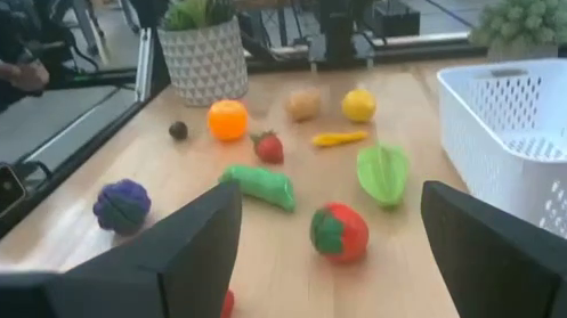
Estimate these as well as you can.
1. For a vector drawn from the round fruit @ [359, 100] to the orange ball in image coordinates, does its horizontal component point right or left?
Left.
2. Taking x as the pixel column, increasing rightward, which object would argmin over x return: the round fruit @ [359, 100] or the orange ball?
The orange ball.
